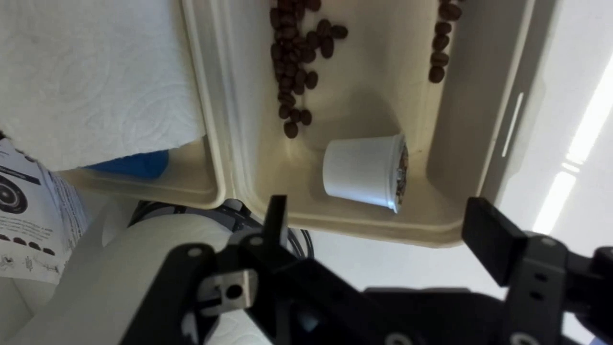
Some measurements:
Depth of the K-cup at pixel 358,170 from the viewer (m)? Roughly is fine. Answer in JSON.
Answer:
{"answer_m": 0.21}
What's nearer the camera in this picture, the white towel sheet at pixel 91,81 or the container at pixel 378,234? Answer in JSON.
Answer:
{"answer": "white towel sheet"}
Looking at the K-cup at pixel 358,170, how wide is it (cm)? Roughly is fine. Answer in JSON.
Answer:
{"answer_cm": 5}
